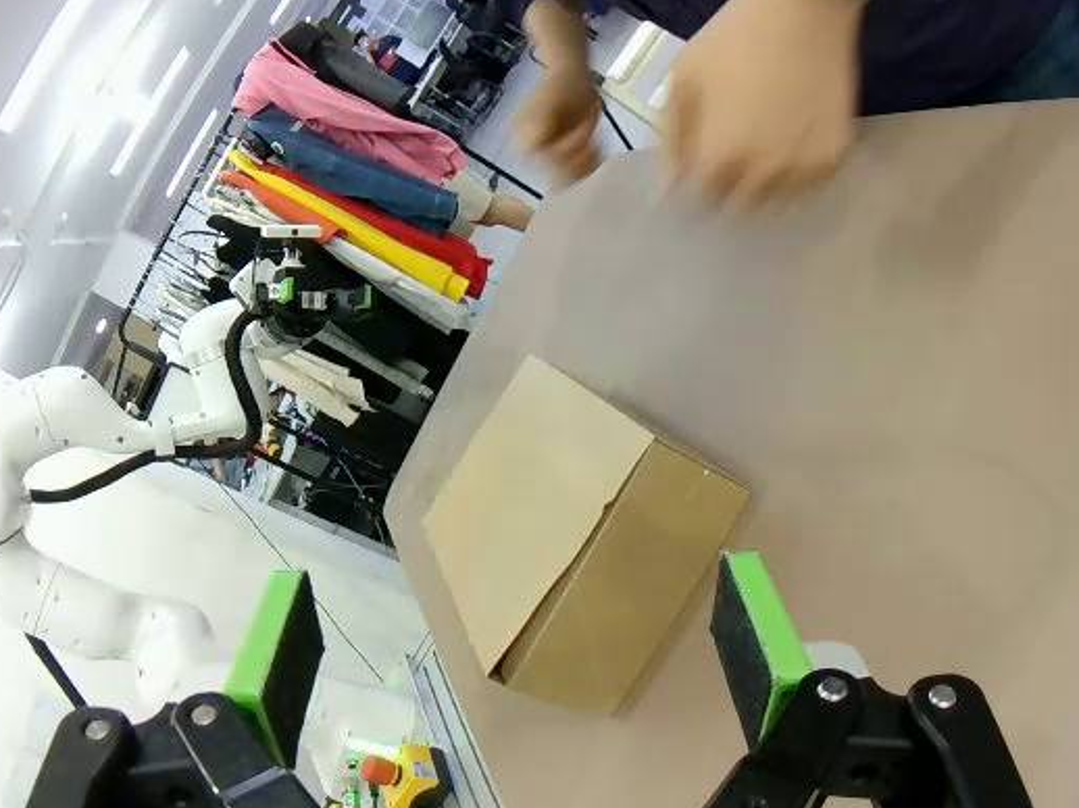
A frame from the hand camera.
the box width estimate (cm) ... 17.8
